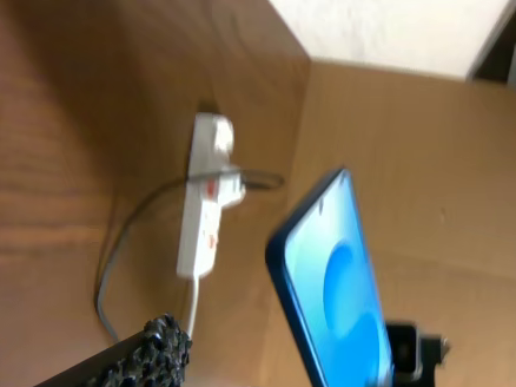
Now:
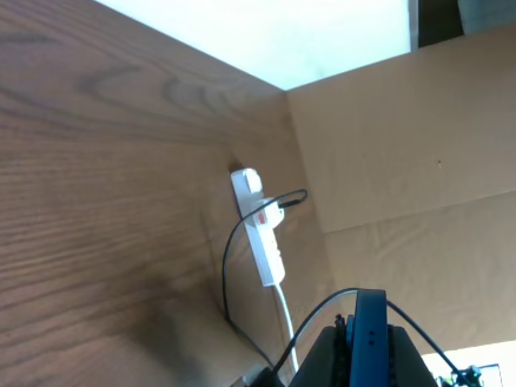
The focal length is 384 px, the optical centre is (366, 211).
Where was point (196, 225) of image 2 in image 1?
[106, 160]
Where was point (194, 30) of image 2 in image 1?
out of view
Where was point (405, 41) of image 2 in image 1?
[466, 65]
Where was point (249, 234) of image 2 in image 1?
[187, 201]
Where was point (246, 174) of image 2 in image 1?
[218, 123]
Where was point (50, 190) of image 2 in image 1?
out of view
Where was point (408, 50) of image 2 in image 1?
[463, 75]
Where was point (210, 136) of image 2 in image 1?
[191, 53]
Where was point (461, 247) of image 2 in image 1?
[427, 311]
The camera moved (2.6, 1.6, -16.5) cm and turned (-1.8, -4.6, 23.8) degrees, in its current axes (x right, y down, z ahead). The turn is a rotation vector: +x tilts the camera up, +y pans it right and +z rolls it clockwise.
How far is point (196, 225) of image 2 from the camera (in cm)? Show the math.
Match in image 1: (106, 160)
Lens distortion: small
Without the rotation = (106, 160) rotated by (1.8, 4.6, -23.8) degrees = (147, 249)
Shift in x = 147 - 196 = -49 px
Pixels from centre = 147 - 366 = -219 px
Depth = (focal length * move right - pixels from centre * move ahead) / shift = (384 * 2.6 - (-219) * (-16.5)) / (-49) = (998.4 - 3613.5) / (-49) = -2615.1 / (-49) = 53.4 cm
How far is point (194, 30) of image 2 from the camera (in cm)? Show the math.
Match in image 1: out of view, so can't triangulate
Depth ~ 57.0 cm
